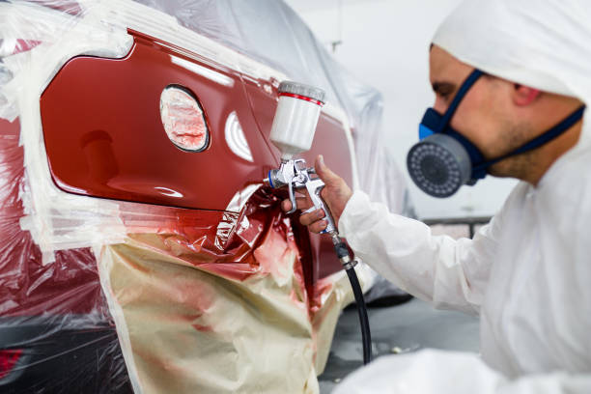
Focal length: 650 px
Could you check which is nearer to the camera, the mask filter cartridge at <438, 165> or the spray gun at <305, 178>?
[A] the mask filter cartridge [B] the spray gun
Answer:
A
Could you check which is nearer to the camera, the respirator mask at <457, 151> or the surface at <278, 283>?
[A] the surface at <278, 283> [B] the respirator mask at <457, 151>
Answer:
B
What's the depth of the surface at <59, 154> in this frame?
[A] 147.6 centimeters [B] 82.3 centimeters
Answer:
B
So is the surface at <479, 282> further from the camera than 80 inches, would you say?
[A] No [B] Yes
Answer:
A
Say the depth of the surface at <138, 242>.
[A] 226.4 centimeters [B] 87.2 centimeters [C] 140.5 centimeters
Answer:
B
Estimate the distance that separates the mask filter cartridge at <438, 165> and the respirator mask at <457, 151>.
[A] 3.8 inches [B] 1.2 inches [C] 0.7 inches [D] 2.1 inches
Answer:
B
